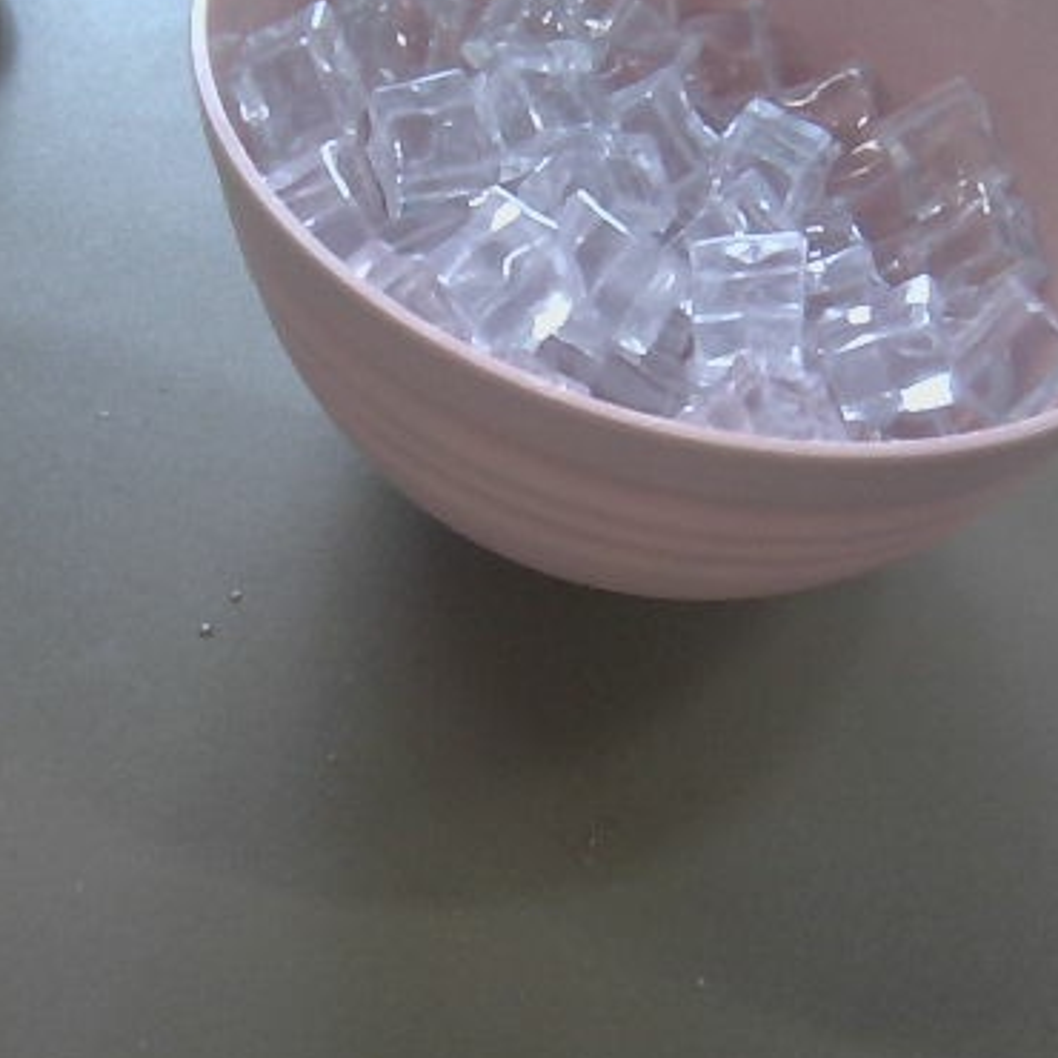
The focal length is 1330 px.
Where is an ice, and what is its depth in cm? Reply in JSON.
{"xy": [293, 84], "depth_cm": 26.6}
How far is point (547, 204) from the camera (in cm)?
28.2
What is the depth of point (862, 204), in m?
0.328
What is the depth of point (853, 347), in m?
0.283
